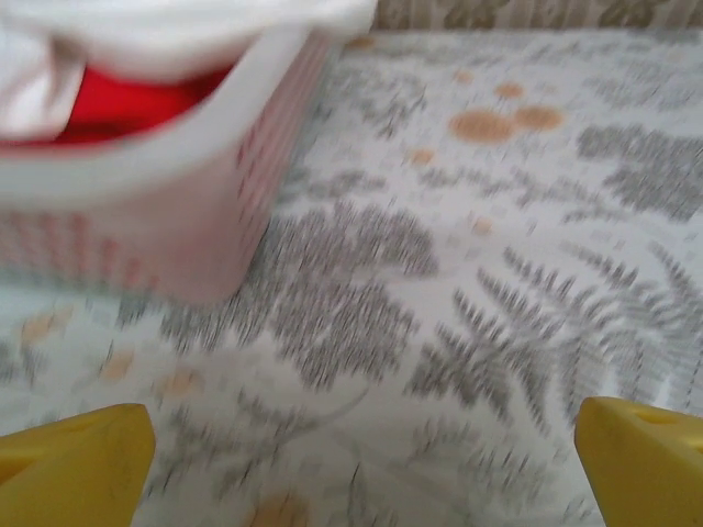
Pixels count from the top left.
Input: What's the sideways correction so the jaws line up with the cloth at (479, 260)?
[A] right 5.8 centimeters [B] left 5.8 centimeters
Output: [A]
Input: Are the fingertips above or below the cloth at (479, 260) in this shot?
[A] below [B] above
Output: [A]
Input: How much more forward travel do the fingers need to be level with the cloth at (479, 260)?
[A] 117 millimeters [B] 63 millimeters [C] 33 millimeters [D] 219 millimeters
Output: [A]
